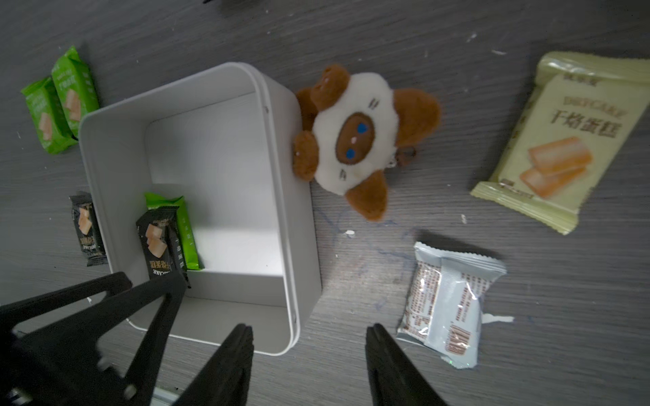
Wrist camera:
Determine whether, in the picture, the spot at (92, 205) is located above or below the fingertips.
above

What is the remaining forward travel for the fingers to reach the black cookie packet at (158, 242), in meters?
0.117

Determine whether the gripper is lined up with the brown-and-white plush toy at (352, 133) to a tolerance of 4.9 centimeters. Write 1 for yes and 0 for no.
0

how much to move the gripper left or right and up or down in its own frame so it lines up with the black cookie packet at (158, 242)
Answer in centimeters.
15.3 left and 4.1 down

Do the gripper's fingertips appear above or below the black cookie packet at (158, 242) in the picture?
below

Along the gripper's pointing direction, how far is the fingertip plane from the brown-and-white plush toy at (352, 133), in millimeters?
81

